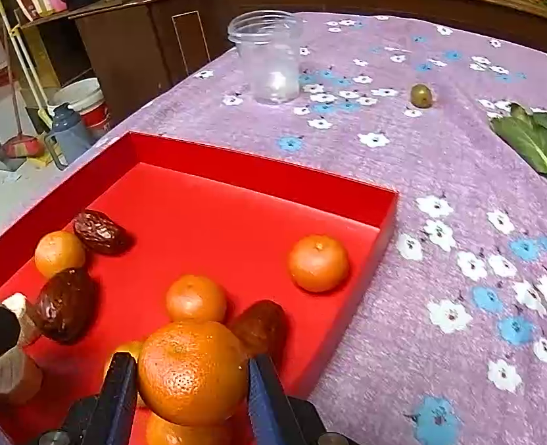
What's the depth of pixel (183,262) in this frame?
0.252 meters

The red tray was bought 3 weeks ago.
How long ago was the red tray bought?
3 weeks ago.

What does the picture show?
A gripper holds an orange fruit over a red tray of fruit on a purple flowered tablecloth, with a clear jar and a small green fruit nearby.

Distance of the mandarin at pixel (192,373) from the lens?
0.100 meters

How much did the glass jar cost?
Can't tell from the photo.

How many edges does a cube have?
12.

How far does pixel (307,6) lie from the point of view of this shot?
1.221 meters

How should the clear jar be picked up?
Gently, with a steady grip around its sides.

